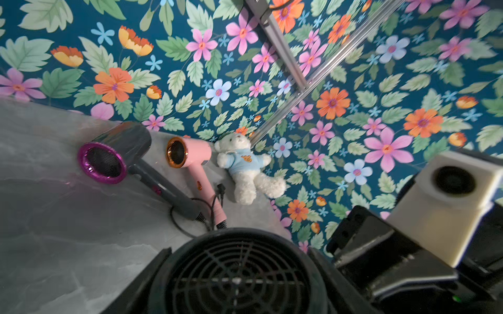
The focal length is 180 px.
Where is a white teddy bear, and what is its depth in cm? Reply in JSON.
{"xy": [236, 158], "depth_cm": 62.8}
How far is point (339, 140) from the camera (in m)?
0.692
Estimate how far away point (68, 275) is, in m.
0.217
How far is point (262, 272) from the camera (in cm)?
7.2
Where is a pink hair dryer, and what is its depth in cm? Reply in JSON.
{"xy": [187, 152], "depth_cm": 44.0}
